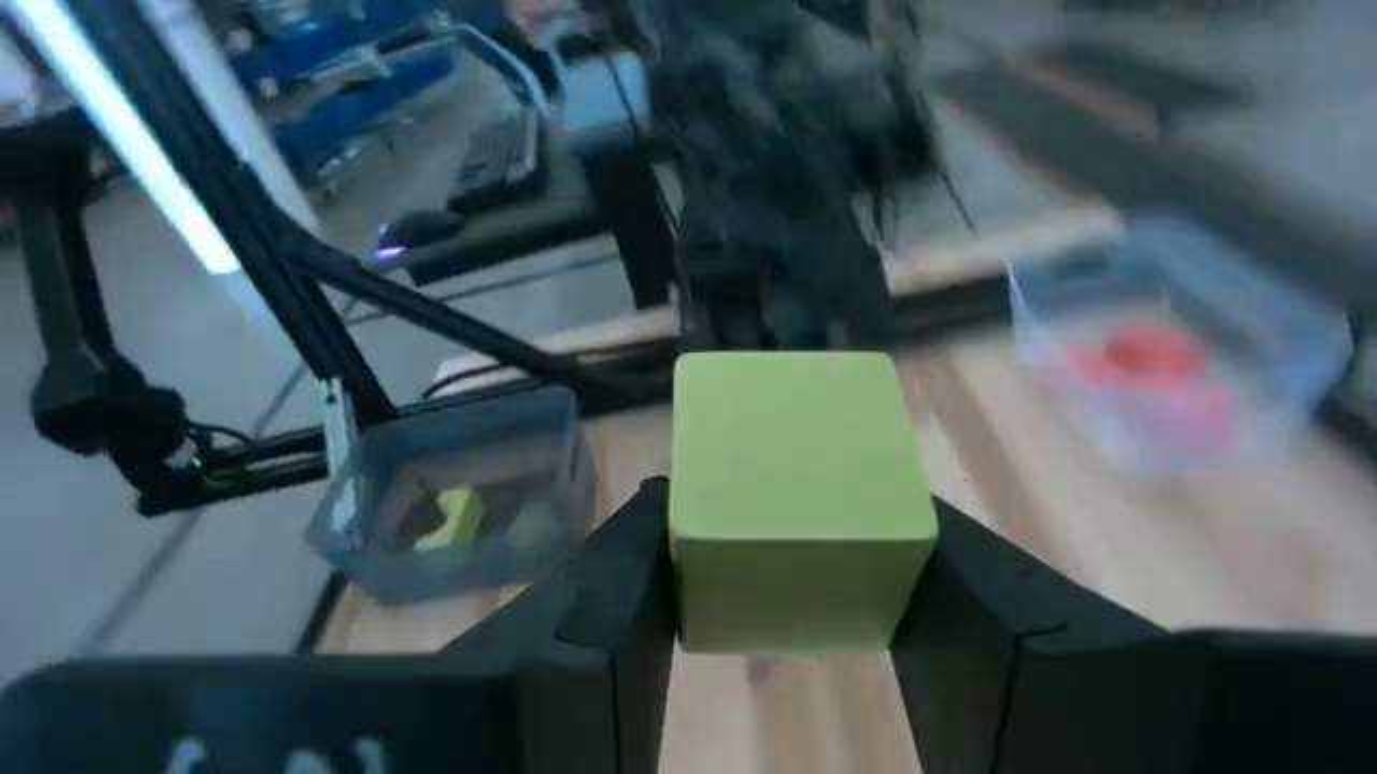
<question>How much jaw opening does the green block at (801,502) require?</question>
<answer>About 0.030 m</answer>
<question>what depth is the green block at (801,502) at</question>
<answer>About 0.081 m</answer>
